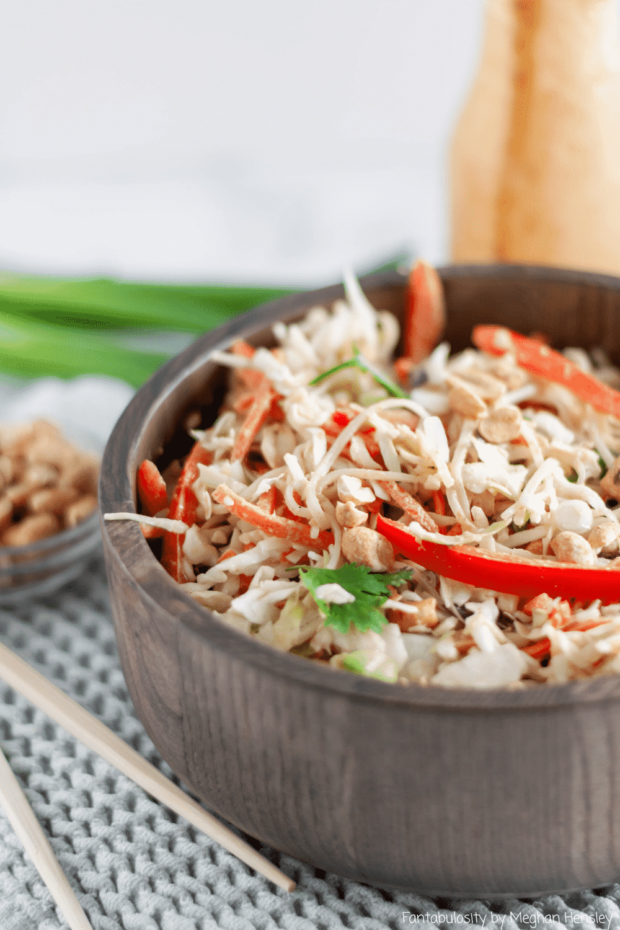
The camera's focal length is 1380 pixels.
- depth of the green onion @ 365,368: 18.5 inches
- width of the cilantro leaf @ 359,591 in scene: 1.0 inches
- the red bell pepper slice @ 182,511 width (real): 0.3 inches
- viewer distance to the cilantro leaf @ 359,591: 15.3 inches
